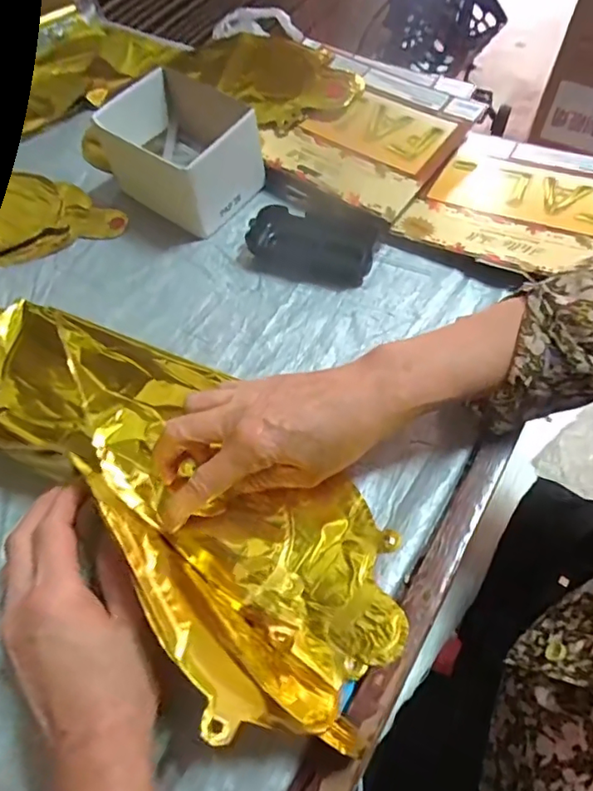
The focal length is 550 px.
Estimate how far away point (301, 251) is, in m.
0.460
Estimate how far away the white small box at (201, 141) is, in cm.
49.9
